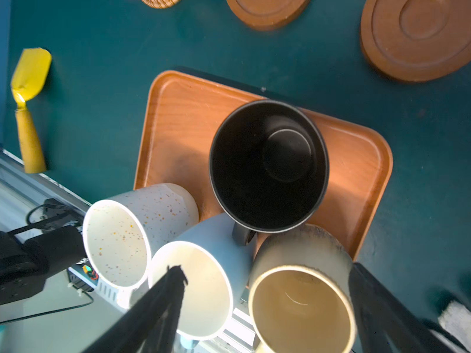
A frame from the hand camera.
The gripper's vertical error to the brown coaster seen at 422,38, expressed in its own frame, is 10 cm up.
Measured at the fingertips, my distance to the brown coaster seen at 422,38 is 24 cm.
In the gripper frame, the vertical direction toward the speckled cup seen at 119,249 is down.
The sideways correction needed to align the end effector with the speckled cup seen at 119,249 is 17 cm left.
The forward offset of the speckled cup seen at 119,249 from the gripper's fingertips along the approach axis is 11 cm.
